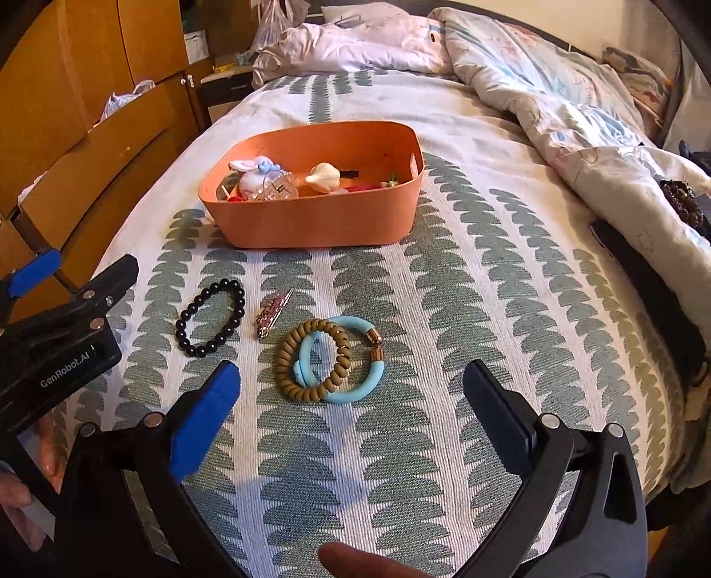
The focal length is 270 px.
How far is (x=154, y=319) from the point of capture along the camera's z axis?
0.20 m

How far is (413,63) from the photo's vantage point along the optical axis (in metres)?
0.69

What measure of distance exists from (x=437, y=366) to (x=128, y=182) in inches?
46.14

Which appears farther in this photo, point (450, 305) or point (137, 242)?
point (137, 242)

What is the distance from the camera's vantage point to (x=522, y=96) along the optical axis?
0.38 metres

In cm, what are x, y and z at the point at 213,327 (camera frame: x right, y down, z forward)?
(-11.4, 3.5, 20.6)

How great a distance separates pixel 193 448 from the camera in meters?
0.07

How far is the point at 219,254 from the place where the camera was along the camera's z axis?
0.25 meters

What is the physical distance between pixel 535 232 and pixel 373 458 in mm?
260

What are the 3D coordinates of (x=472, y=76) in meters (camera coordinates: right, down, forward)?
(0.373, -0.641, 0.601)

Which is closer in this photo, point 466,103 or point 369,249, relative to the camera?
point 369,249

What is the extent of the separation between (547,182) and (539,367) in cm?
30.0

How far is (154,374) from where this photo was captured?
171mm

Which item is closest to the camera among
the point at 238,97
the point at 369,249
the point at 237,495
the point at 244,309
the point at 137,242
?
the point at 237,495

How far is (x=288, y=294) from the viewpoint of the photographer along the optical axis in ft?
0.72

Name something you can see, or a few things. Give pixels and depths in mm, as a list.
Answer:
- orange basket (311, 222): 212 mm
- bedspread (466, 276): 207 mm

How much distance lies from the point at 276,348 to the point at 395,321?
3.56 inches

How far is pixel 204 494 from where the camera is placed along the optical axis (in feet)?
0.39
